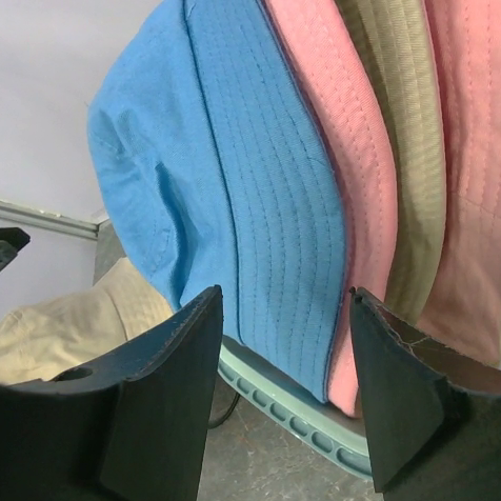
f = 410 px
After mirroring the image left-to-right, which would appear higher, the pink hat at pixel (309, 25) or the blue hat at pixel (217, 179)?
=> the pink hat
Pushing the blue hat at pixel (217, 179) over toward the pink hat at pixel (309, 25): left or right, camera view?
=> right
If the beige hat at pixel (43, 339) were pushed toward the right edge of the photo, would it get horizontally farther from the pink hat at pixel (309, 25)?
=> no
From the camera's view, which side of the blue hat at pixel (217, 179) should I push, right or left, to slide it toward the beige hat at pixel (43, 339)?
=> right
If a ripple spread out evenly in all directions from the camera, which object would it pass second, the beige hat at pixel (43, 339) or the pink hat at pixel (309, 25)?
=> the beige hat
